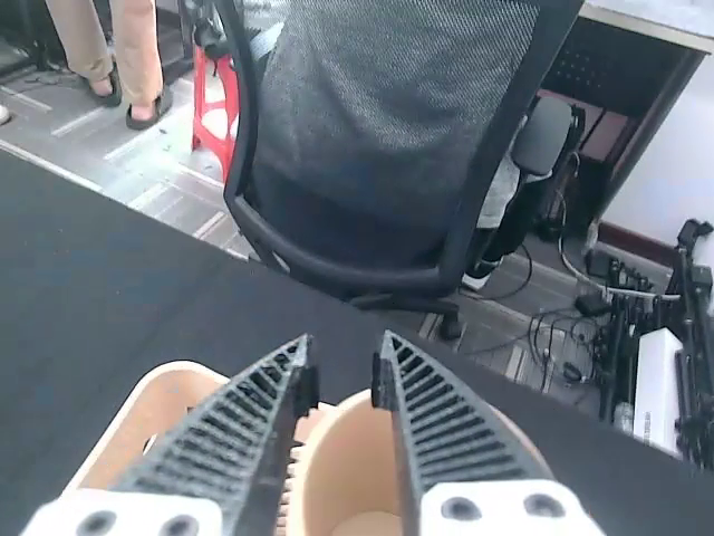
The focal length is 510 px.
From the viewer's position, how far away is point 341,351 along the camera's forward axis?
39.6 cm

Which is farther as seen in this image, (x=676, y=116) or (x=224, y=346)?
(x=676, y=116)

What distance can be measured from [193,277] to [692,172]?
1.518 metres

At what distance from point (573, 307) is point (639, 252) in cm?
37.6

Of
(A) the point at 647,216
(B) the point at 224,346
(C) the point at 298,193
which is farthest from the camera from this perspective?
(A) the point at 647,216

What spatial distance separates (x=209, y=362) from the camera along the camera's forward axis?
37.7 cm

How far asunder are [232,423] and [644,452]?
14.84 inches

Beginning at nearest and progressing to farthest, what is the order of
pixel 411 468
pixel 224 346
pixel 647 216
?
pixel 411 468, pixel 224 346, pixel 647 216

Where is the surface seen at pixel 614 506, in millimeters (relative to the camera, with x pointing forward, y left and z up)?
(341, -177, -165)

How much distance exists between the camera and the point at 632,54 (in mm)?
1255

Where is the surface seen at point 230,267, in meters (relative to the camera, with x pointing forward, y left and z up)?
(0.439, 0.105, -0.005)

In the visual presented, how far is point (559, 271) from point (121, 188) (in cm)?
136.2

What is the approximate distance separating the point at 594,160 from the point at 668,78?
309mm

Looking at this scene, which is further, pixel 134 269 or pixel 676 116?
pixel 676 116

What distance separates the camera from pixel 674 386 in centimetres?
111.3

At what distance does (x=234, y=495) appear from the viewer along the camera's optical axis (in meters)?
0.081

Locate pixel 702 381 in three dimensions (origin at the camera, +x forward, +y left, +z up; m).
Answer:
(1.082, -0.749, -0.256)

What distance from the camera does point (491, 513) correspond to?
0.074 meters

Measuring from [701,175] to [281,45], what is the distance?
4.284 ft

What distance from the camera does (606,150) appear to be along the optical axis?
1507mm

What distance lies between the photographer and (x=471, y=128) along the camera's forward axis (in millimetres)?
673

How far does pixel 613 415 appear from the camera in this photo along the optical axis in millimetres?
1125

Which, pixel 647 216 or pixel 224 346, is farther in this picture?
pixel 647 216
